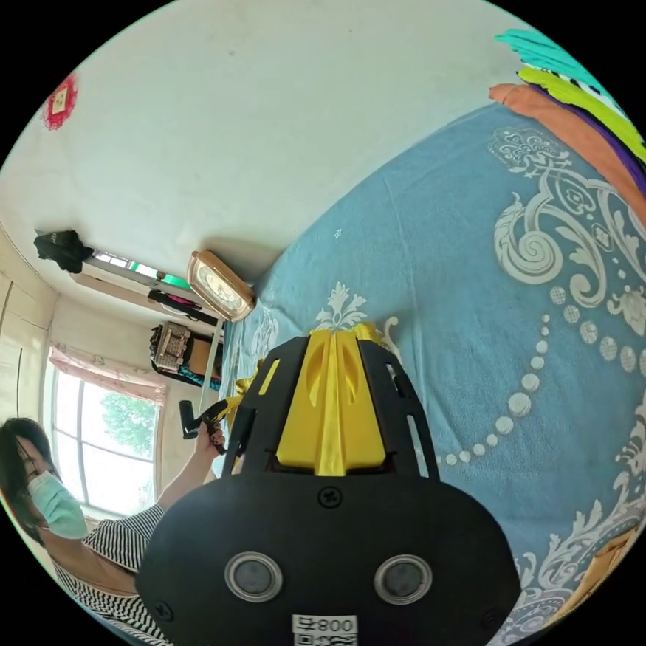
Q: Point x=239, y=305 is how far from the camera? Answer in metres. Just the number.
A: 1.065
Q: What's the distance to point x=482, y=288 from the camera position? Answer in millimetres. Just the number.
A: 195
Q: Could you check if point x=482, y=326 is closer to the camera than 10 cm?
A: No
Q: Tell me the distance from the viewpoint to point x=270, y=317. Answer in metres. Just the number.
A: 0.746
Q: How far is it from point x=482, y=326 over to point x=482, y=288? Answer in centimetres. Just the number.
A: 4.7
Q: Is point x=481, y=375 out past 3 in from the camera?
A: Yes
